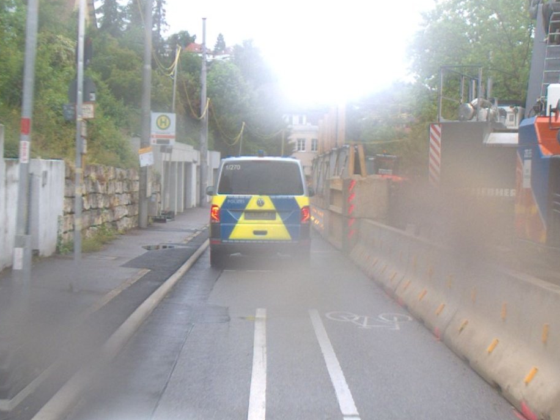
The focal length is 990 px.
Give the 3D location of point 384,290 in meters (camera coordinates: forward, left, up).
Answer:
(13.76, -1.45, -1.06)

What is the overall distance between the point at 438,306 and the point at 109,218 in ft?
47.0

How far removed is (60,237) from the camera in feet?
59.2

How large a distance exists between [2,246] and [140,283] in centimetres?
209

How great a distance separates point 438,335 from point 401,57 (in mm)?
40856

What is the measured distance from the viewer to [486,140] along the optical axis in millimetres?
19239

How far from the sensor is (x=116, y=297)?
11819mm

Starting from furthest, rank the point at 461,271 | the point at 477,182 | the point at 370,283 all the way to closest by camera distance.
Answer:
1. the point at 477,182
2. the point at 370,283
3. the point at 461,271

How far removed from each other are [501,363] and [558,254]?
140 cm

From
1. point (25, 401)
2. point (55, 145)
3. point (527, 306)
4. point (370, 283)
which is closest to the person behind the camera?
point (25, 401)

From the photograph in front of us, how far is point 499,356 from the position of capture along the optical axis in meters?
8.09

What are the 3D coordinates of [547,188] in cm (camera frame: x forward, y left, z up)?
(904, -241, 19)

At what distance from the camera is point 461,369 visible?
8.30 m

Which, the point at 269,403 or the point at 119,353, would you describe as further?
the point at 119,353

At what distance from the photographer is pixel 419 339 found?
9.68 metres

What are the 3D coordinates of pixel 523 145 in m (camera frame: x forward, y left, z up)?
(9.88, -2.41, 0.61)

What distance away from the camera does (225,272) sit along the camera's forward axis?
16108 millimetres

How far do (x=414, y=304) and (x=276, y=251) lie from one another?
5231mm

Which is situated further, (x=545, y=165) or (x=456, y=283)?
(x=456, y=283)

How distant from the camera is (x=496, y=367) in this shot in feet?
26.0

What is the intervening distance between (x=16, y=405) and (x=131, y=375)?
1.56 metres

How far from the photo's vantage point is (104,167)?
24339mm

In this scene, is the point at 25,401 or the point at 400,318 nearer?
the point at 25,401
